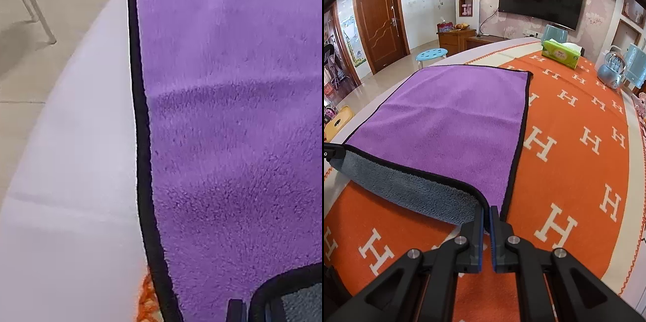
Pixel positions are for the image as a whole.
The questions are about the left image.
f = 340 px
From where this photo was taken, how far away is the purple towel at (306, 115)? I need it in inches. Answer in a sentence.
The camera sees the purple towel at (306, 115) at a depth of 7 in.
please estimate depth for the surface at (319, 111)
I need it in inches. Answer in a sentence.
The distance between the lens and the surface at (319, 111) is 7 in.
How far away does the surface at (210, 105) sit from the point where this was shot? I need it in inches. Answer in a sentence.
The surface at (210, 105) has a depth from the camera of 8 in.
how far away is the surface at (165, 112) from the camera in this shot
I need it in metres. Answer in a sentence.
The surface at (165, 112) is at a depth of 0.19 m.
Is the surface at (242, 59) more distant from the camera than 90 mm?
yes
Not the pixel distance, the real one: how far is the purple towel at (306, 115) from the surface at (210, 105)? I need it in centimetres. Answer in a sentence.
The actual distance between the purple towel at (306, 115) and the surface at (210, 105) is close to 6 cm.
